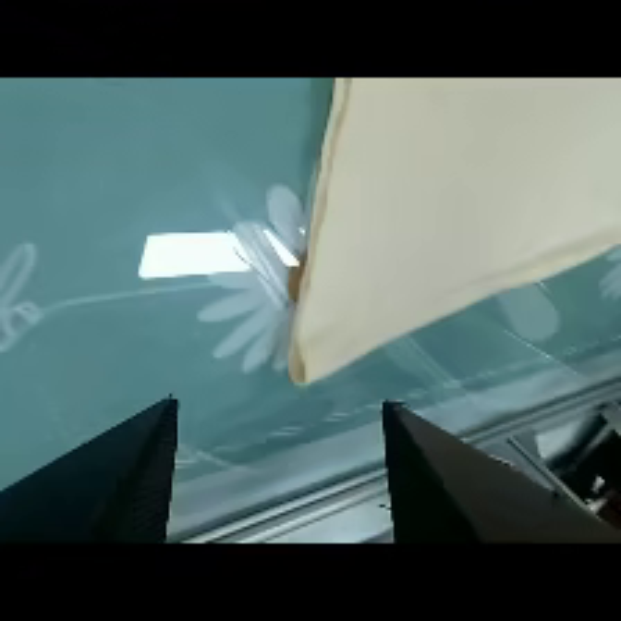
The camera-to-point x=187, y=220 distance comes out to two hundred forty-nine millimetres.
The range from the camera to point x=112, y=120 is two hundred eleven millimetres.
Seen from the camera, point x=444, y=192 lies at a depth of three hundred seventeen millimetres.
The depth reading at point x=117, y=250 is two hundred forty millimetres.
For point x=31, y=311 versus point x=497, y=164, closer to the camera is point x=31, y=311.
